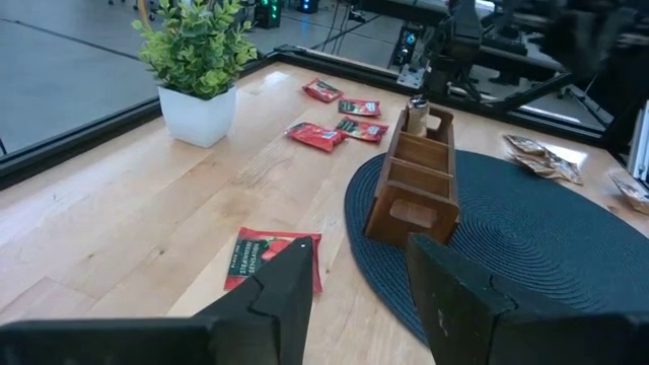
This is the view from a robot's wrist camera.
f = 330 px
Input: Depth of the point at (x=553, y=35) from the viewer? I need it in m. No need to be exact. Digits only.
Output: 0.40
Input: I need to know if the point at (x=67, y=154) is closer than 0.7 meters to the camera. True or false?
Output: True
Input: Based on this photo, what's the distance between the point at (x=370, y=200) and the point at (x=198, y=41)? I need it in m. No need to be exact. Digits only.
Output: 0.25
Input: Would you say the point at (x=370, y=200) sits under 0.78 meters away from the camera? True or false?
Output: True
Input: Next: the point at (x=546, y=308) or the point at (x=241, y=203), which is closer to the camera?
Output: point at (x=546, y=308)
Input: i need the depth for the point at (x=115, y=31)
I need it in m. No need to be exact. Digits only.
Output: 3.24
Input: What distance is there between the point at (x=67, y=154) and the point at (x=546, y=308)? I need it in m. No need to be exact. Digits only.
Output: 0.44
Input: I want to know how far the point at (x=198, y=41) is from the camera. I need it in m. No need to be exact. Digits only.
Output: 0.33
